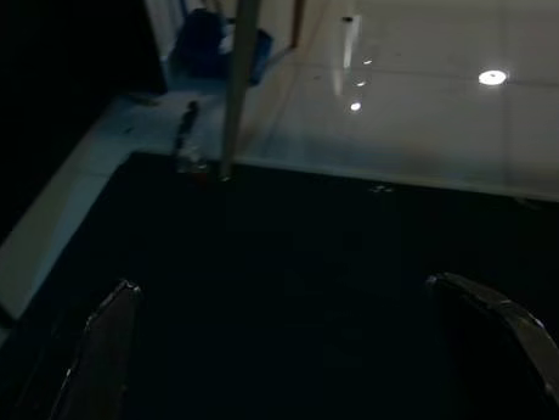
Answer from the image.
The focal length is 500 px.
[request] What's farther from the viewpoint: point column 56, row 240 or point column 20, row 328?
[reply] point column 56, row 240
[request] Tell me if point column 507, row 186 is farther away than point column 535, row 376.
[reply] Yes.
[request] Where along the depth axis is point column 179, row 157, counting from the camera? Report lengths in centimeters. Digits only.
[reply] 124.5
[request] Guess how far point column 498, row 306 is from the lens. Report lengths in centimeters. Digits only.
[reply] 8.9
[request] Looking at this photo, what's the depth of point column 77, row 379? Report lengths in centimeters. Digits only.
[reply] 7.3
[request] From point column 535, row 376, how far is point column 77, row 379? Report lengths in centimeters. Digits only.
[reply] 6.9
